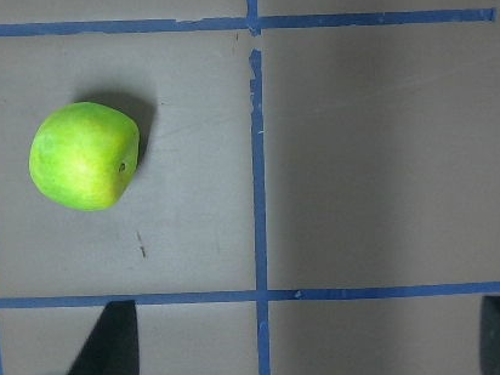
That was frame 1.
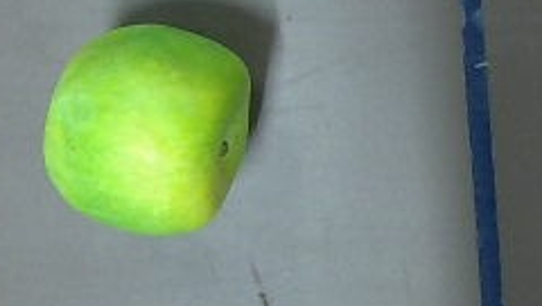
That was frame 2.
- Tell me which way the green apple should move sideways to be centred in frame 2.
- right
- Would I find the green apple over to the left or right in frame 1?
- left
